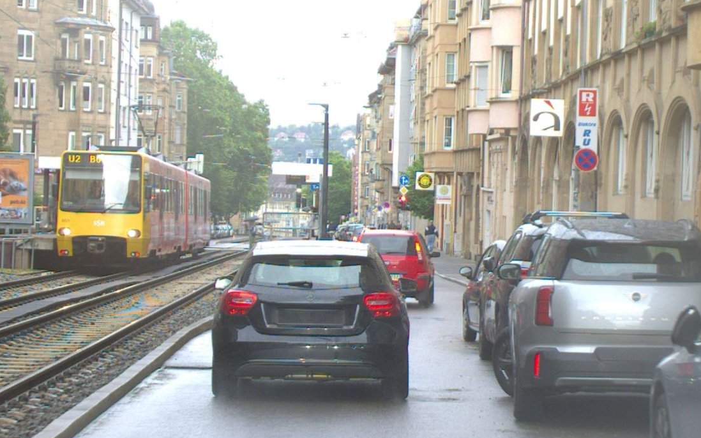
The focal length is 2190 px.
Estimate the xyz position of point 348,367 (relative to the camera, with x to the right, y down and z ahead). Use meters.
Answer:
(-0.02, 1.25, 18.56)

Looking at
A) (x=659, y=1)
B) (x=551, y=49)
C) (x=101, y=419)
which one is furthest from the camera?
(x=551, y=49)

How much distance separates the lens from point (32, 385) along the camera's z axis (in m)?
21.2

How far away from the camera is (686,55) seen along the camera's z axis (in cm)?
4233

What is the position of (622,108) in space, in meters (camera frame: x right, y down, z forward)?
(6.42, -2.58, 51.72)

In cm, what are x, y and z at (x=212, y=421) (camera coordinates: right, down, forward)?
(-118, 171, 1857)

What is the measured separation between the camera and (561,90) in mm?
67406

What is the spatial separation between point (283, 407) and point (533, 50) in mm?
57153

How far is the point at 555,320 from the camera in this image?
55.6ft

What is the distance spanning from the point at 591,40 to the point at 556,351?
4259cm

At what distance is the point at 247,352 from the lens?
1862 centimetres

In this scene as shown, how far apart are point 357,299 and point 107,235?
4358 centimetres

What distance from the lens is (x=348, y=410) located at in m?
18.5

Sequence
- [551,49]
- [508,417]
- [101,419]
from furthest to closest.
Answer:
[551,49] → [508,417] → [101,419]

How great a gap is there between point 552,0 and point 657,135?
2565 cm

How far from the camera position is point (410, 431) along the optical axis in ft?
54.0

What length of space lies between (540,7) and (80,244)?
20.5 m

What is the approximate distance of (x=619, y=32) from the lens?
54262 mm

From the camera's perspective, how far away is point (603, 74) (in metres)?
55.5

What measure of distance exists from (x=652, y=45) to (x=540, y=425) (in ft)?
99.1

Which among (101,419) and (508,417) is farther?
(508,417)

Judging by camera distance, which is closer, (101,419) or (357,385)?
(101,419)
